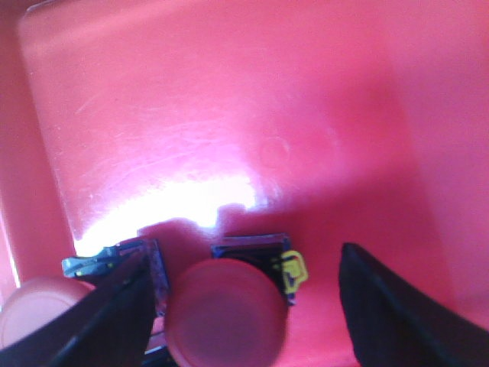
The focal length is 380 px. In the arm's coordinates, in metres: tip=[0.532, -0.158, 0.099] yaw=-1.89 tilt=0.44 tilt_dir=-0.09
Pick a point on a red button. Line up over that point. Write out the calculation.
Red button: at (225, 312)
Spot straight below the gripper: (251, 277)
Error right in the image ≈ -0.008 m
Error up in the image ≈ -0.008 m
Image right, in the arm's axes = (cos(yaw), sin(yaw)) = (cos(-1.89), sin(-1.89)) = (-0.314, -0.949)
Image up, in the arm's axes = (-sin(yaw), cos(yaw)) = (0.949, -0.314)
Move = error right × image right + error up × image up = -0.008 × (-0.314, -0.949) + (-0.008) × (0.949, -0.314) = (-0.005, 0.010) m
New position = tip + move = (0.532, -0.158) + (-0.005, 0.010) = (0.527, -0.148) m
Length of the move = √((-0.005)² + 0.010²) = 0.011 m
Already lined up (within 0.02 m)? 0.011 < 0.02, so yes
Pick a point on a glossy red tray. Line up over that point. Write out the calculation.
Glossy red tray: at (230, 115)
Spot straight below the gripper: (251, 277)
Error right in the image ≈ -0.016 m
Error up in the image ≈ 0.066 m
Image right, in the arm's axes = (cos(yaw), sin(yaw)) = (cos(-1.89), sin(-1.89)) = (-0.314, -0.949)
Image up, in the arm's axes = (-sin(yaw), cos(yaw)) = (0.949, -0.314)
Move = error right × image right + error up × image up = -0.016 × (-0.314, -0.949) + 0.066 × (0.949, -0.314) = (0.068, -0.006) m
New position = tip + move = (0.532, -0.158) + (0.068, -0.006) = (0.600, -0.164) m
Length of the move = √(0.068² + (-0.006)²) = 0.068 m
Already lined up (within 0.02 m)? 0.068 ≥ 0.02, so no
